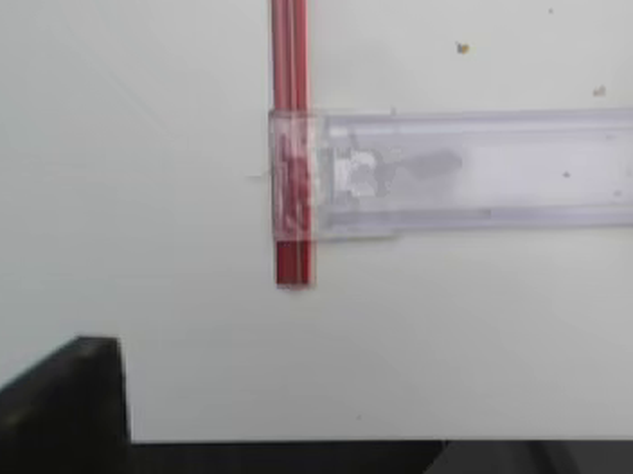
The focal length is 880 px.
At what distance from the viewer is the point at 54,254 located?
27.5 centimetres

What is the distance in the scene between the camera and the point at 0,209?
0.906ft

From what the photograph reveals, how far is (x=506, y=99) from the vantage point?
0.840 ft

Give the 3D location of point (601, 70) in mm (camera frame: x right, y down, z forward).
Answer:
(84, -49, 252)

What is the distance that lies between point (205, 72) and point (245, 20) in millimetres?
19

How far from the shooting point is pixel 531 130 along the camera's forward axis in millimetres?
256

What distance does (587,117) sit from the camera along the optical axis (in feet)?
0.832

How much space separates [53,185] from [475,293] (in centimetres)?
13.1

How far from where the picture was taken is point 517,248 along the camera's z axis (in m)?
0.260

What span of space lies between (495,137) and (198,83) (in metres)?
0.090

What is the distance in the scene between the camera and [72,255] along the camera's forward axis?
0.275 m

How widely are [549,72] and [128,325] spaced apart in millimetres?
147

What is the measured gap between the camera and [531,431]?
0.264 m

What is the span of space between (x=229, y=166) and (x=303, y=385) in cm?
7.0

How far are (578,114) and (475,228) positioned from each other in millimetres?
46

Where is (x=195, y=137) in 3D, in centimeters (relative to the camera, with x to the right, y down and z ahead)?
(-3.6, -3.0, 26.8)

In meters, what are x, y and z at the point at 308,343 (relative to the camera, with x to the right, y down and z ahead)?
(-0.002, 0.032, 0.269)

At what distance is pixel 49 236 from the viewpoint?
0.275m
